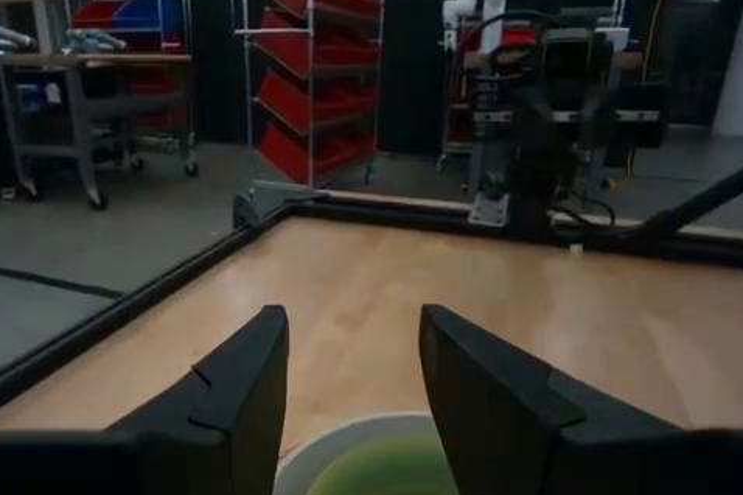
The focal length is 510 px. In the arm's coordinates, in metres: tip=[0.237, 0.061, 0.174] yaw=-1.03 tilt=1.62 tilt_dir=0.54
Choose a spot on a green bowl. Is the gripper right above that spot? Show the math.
Green bowl: pixel (370, 470)
Spot straight below the gripper: below the picture
Offset right in the picture ≈ 0.019 m
Offset up in the picture ≈ 0.094 m
Picture right, in the arm's axes = (cos(yaw), sin(yaw)) = (cos(-1.03), sin(-1.03)) = (0.515, -0.857)
Picture up, in the arm's axes = (-sin(yaw), cos(yaw)) = (0.857, 0.515)
Move = offset right × picture right + offset up × picture up = 0.019 × (0.515, -0.857) + 0.094 × (0.857, 0.515) = (0.090, 0.032) m
Goal = tip + move = (0.237, 0.061) + (0.090, 0.032) = (0.327, 0.093) m
Length of the move = √(0.090² + 0.032²) = 0.096 m
Lined up (within 0.02 m)? 0.096 ≥ 0.02, so no
